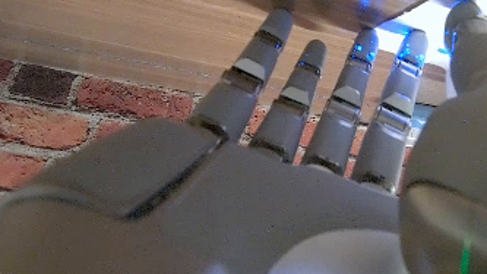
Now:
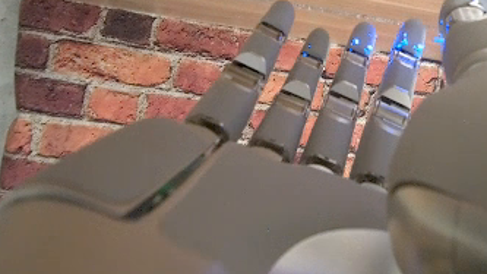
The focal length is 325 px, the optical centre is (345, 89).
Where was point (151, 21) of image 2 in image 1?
[71, 78]
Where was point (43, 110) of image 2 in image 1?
out of view
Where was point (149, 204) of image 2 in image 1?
on the gripper
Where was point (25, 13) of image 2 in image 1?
out of view
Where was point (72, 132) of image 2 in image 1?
out of view
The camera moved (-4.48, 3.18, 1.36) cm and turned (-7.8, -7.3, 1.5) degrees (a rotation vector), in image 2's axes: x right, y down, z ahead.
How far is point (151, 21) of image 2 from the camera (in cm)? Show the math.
Same point in image 1: (71, 78)
Lens distortion: small, but non-square pixels can throw off triangulation
Estimated depth ≈ 62.3 cm
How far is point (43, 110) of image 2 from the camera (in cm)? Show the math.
Same point in image 1: out of view, so can't triangulate
Estimated depth ≈ 58.5 cm
